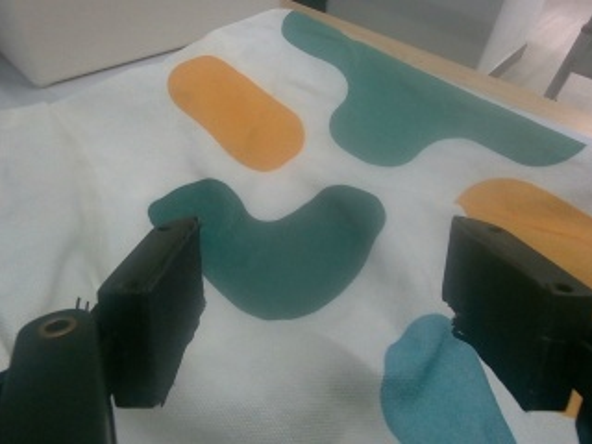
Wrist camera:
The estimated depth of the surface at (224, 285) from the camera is 0.200 metres.
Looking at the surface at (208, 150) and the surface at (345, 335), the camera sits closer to the surface at (345, 335).
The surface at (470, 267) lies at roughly 0.090 metres from the camera.
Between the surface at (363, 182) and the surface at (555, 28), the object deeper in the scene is the surface at (555, 28).
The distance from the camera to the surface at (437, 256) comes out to 0.232 metres.
